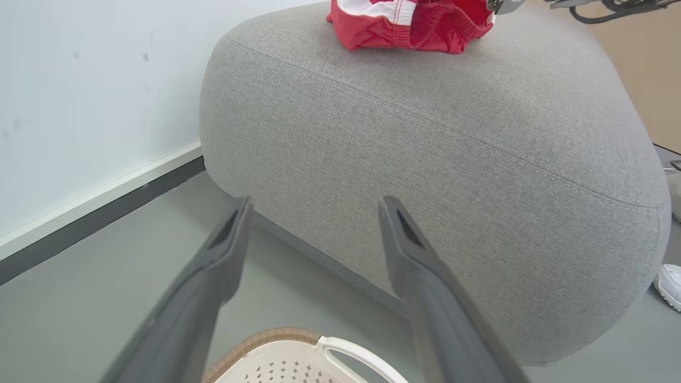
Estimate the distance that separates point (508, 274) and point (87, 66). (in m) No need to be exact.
0.55 metres
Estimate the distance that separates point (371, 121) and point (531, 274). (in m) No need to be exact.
0.21 metres
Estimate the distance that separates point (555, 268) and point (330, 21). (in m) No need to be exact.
0.36 metres
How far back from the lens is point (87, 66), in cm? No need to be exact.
The depth is 38 centimetres.
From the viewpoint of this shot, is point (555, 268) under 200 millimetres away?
nope
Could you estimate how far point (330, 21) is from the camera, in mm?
397 millimetres.
